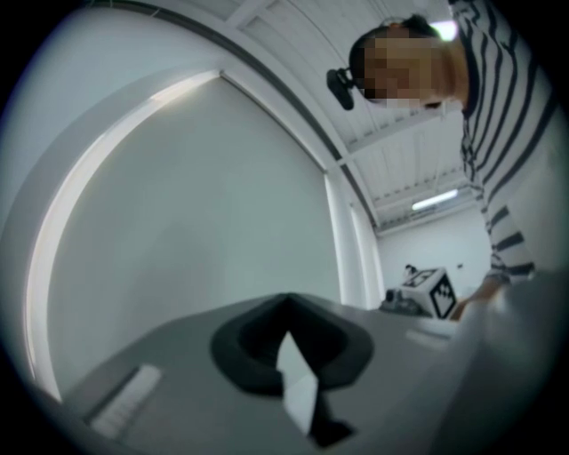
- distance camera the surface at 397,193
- Around 244 centimeters
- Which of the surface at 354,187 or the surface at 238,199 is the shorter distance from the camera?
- The surface at 238,199
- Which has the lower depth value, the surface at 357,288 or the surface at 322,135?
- The surface at 357,288
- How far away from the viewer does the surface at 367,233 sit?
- Around 250 centimeters
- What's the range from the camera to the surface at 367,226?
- Around 277 centimeters
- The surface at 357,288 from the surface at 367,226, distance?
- Around 220 centimeters
